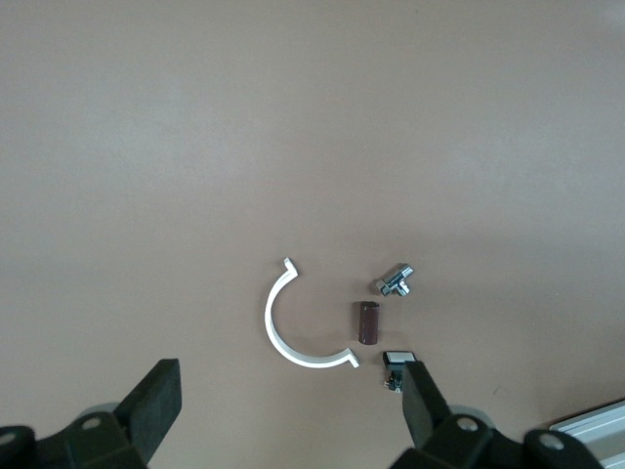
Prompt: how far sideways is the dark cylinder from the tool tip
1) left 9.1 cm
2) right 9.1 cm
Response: 2)

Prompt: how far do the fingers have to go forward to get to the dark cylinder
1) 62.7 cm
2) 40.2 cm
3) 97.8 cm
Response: 2)

